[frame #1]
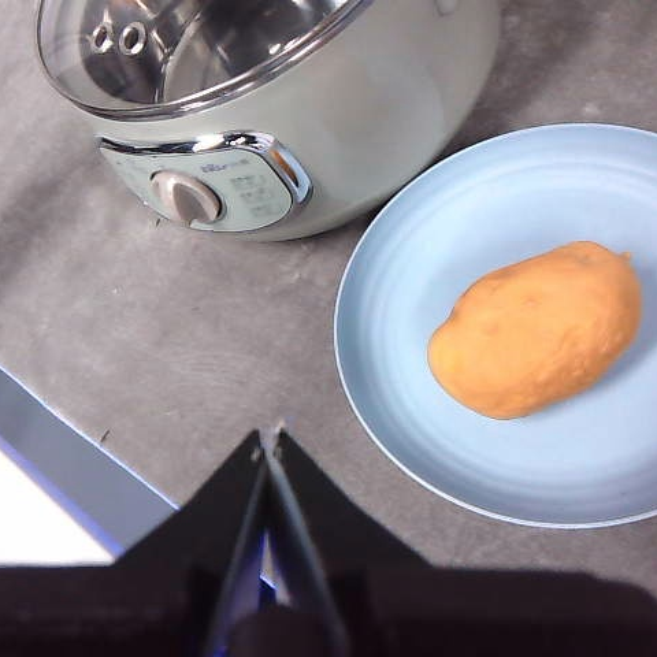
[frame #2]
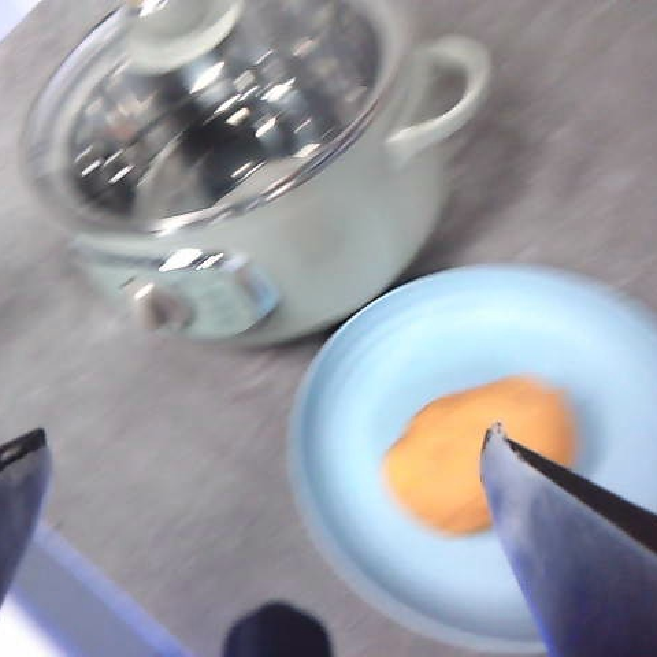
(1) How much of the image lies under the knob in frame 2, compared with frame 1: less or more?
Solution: less
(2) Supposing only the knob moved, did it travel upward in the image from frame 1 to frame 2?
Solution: no
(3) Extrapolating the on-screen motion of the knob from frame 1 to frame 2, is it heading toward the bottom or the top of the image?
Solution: the bottom
